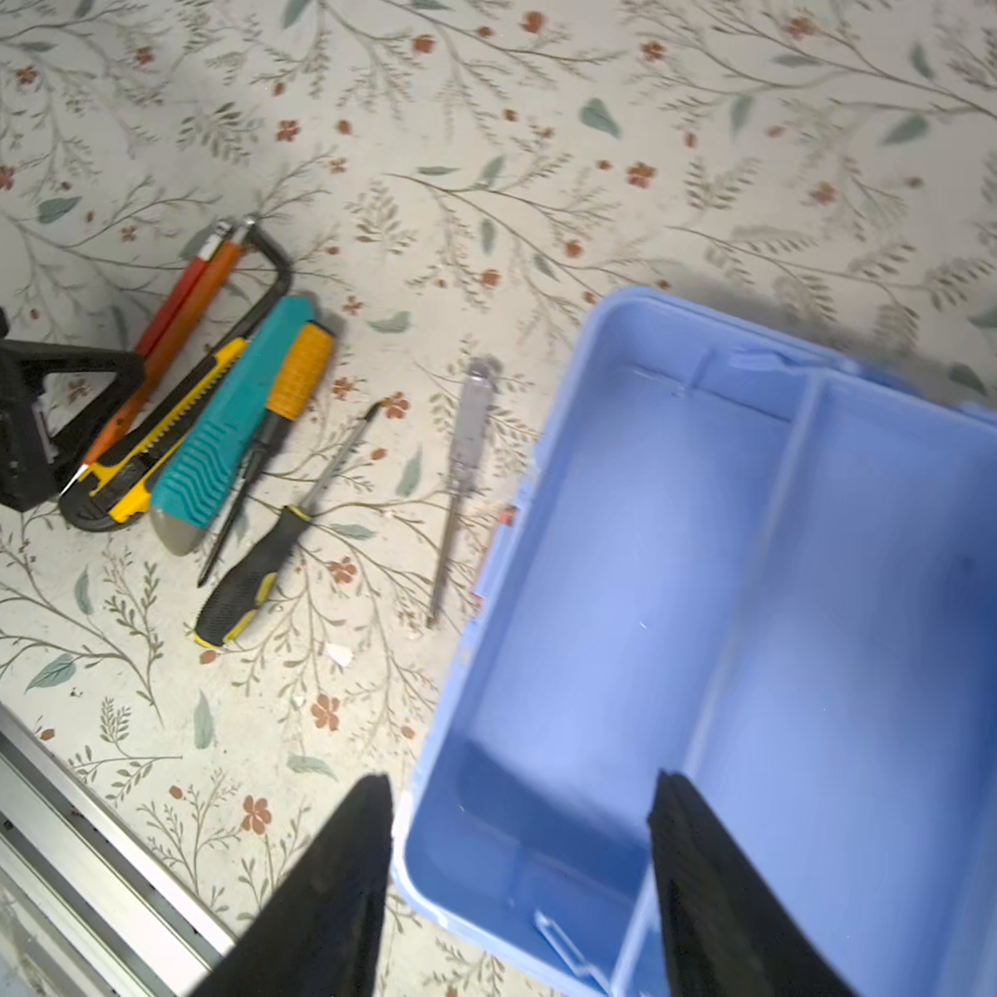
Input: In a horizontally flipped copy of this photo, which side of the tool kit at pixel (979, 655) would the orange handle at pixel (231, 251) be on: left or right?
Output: right
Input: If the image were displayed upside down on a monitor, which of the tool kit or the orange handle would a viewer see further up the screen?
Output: the tool kit
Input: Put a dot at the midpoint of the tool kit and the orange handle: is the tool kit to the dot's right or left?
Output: right
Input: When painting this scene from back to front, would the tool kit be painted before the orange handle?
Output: no
